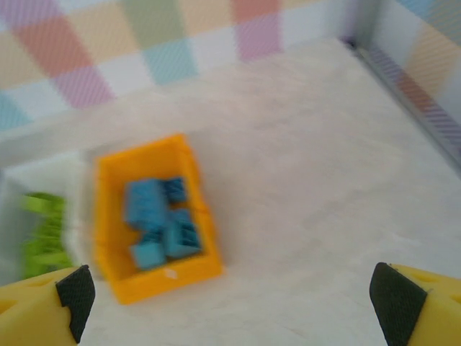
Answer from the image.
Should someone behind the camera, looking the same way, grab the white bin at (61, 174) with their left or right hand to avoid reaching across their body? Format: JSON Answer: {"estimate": "left"}
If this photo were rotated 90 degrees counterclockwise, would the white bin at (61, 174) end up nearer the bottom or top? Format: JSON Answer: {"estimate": "bottom"}
